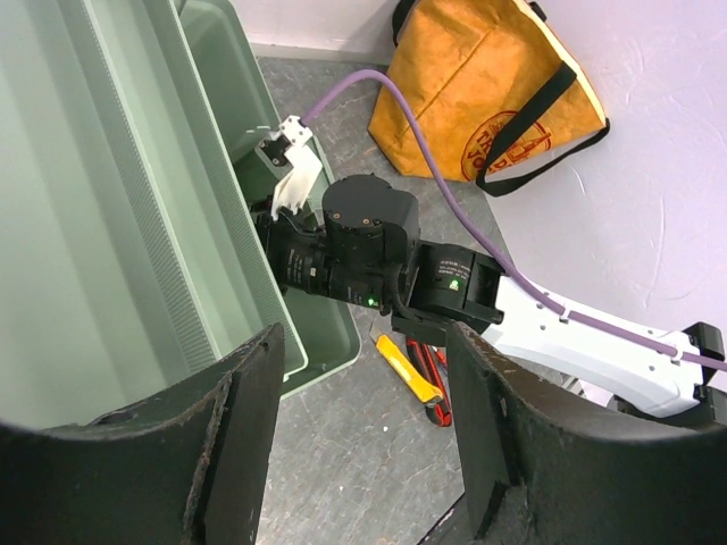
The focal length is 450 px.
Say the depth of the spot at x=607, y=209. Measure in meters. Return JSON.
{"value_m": 0.807}
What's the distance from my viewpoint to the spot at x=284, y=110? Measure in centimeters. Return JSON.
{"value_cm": 64.1}
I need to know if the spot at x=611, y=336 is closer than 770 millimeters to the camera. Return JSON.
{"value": true}
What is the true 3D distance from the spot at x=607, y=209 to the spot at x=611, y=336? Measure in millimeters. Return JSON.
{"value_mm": 527}
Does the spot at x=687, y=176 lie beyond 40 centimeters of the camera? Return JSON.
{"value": true}
